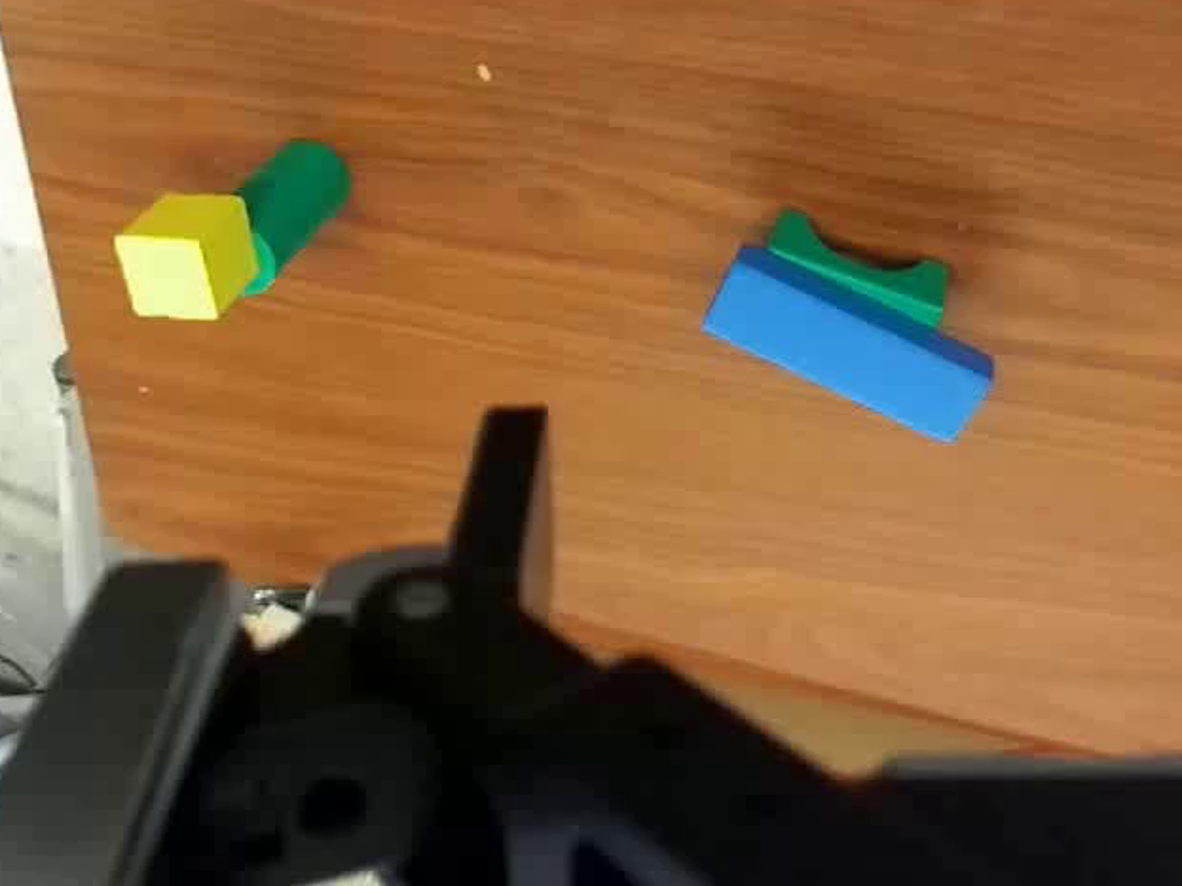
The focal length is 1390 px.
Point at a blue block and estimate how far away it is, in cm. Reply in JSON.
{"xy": [788, 315], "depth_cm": 43.9}
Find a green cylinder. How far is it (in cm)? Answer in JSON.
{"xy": [298, 186], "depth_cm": 48.0}
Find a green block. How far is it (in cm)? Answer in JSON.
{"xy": [905, 287], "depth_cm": 44.9}
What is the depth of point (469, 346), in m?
0.54
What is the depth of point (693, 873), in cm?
7.9
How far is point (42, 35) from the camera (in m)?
0.51
